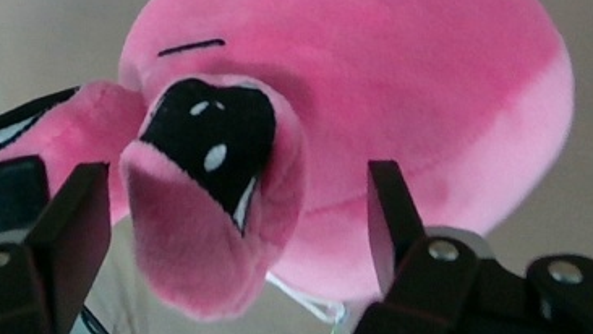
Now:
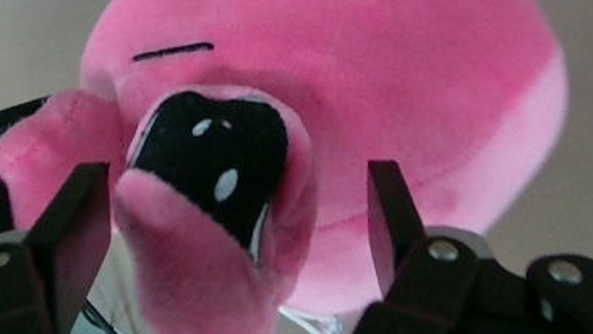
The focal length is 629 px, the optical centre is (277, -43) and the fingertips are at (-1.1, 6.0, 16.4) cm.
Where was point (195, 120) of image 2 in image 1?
[194, 102]
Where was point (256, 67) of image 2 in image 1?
[260, 60]
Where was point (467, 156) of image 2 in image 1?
[457, 149]
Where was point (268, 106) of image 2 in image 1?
[260, 92]
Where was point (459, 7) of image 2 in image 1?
[456, 10]
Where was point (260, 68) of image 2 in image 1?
[262, 62]
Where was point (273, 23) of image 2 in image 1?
[277, 22]
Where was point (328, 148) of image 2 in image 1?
[321, 136]
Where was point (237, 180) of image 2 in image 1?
[225, 154]
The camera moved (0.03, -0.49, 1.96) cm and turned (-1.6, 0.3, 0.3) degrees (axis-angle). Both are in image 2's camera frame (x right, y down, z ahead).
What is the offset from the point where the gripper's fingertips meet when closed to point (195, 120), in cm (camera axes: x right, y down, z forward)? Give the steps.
In image 1: (194, 102)
Lens distortion: small
Without the rotation = (194, 102) rotated by (1.6, -0.3, -0.3) degrees = (192, 84)
Disparity in y = 84 − 120 = -36 px
Pixels from centre = 84 − (-43) = 127 px
Depth = (focal length × move down − pixels from centre × move ahead) / disparity = (629 × (-0.49) − 127 × 1.96) / (-36) = (-308.21 − 248.92) / (-36) = -557.13 / (-36) = 15.5 cm
Right of the camera = (x − centre x) × depth / focal length = (195 − 277) × 15.5 / 629 = -2.0 cm
Down from the camera = (y − centre y) × depth / focal length = (120 − (-43)) × 15.5 / 629 = 4.0 cm
Offset = (right, down, depth) − fingertips = (-2.0, 4.0, 15.5) − (-1.1, 6.0, 16.4) = (-0.9, -2.0, -0.9) cm
If I closed now, would that point be between the fingertips? no
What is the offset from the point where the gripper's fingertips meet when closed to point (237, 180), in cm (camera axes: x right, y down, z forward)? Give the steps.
In image 1: (225, 154)
Lens distortion: small
Without the rotation = (225, 154) rotated by (1.6, -0.3, -0.3) degrees = (223, 135)
Disparity in y = 135 − 180 = -45 px
Pixels from centre = 135 − (-43) = 178 px
Depth = (focal length × move down − pixels from centre × move ahead) / disparity = (629 × (-0.49) − 178 × 1.96) / (-45) = (-308.21 − 348.88) / (-45) = -657.09 / (-45) = 14.6 cm
Right of the camera = (x − centre x) × depth / focal length = (237 − 277) × 14.6 / 629 = -0.9 cm
Down from the camera = (y − centre y) × depth / focal length = (180 − (-43)) × 14.6 / 629 = 5.2 cm
Offset = (right, down, depth) − fingertips = (-0.9, 5.2, 14.6) − (-1.1, 6.0, 16.4) = (0.2, -0.8, -1.8) cm
If I closed now, would that point be between the fingertips? yes
